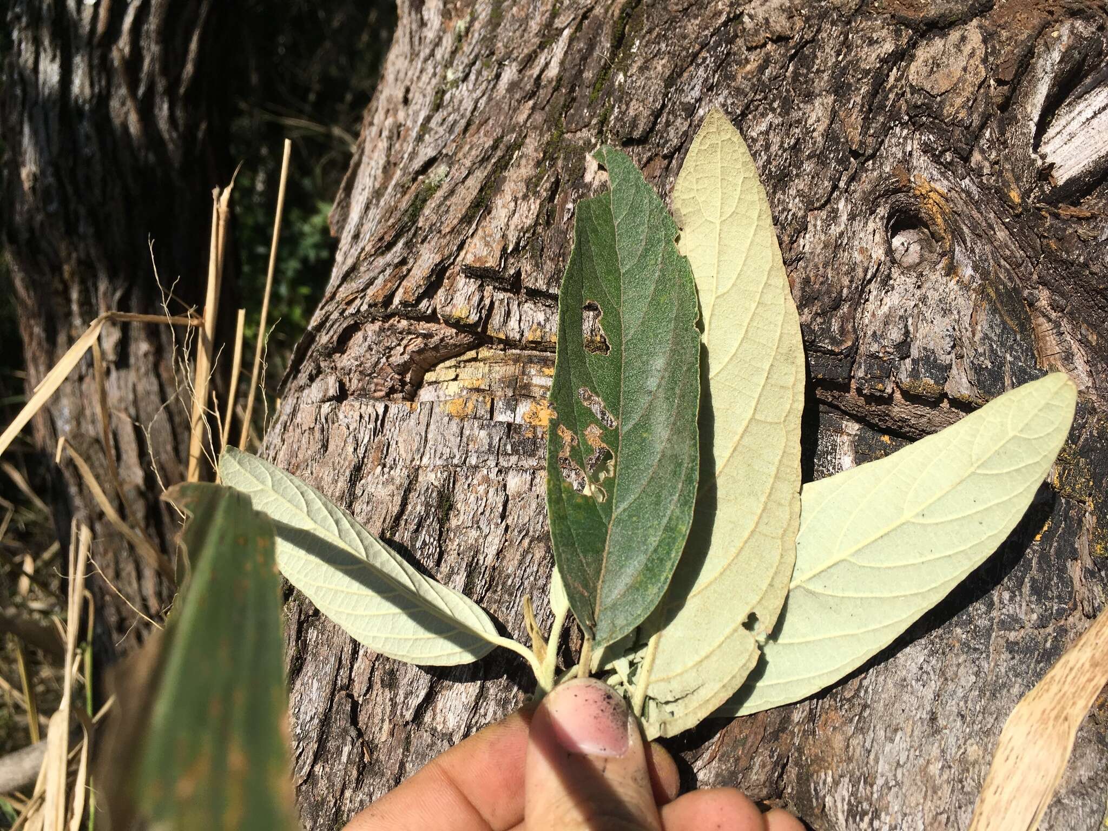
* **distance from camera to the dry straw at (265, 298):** 22.8 cm
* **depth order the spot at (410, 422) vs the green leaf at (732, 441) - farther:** The spot at (410, 422)
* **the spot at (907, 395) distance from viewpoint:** 17.4 cm
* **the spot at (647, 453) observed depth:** 15.9 cm
